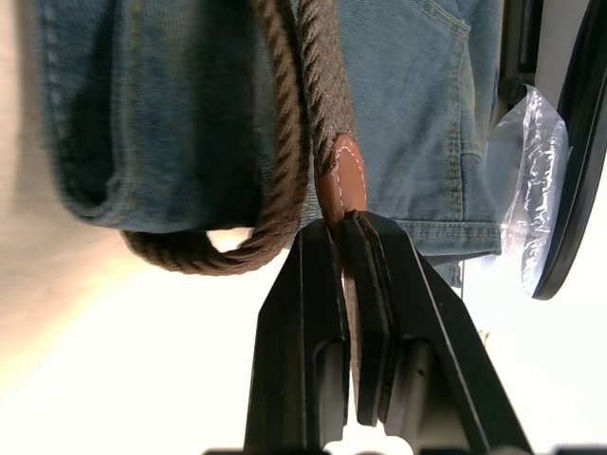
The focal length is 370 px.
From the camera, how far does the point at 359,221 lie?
0.274 ft

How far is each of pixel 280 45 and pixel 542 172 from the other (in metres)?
0.431

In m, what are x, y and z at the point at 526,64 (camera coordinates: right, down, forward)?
(0.319, -0.228, 0.528)

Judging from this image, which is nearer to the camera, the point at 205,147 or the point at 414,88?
the point at 205,147

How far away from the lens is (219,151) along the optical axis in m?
0.106

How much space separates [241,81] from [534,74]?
22.91 inches

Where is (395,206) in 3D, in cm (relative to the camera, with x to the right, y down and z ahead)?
(6.1, -1.2, 24.5)

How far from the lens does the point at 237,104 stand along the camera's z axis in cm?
10.8

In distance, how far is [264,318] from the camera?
0.064 m

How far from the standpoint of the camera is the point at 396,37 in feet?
0.727

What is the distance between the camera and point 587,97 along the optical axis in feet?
1.421

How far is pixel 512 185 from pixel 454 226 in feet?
0.631

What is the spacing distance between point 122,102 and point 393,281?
77mm

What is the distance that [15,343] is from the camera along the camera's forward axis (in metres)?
0.100

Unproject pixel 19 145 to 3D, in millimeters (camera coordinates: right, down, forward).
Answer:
(-68, -19, 89)

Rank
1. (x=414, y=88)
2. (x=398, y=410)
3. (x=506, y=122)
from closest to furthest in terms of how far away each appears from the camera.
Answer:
(x=398, y=410)
(x=414, y=88)
(x=506, y=122)

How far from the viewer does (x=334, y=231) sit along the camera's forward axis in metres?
0.087

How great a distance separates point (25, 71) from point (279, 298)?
0.266 ft

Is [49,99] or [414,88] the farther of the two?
[414,88]

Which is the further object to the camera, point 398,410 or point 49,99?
point 49,99

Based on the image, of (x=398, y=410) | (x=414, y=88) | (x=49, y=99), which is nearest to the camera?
(x=398, y=410)

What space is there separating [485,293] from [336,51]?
42.5 cm

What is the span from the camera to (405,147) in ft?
0.807
